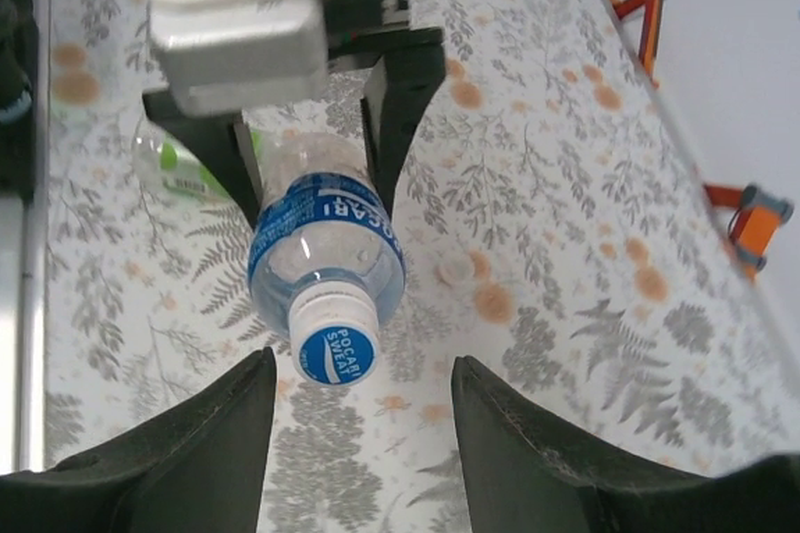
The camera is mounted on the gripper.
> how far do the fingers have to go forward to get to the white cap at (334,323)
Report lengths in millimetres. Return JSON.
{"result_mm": 23}
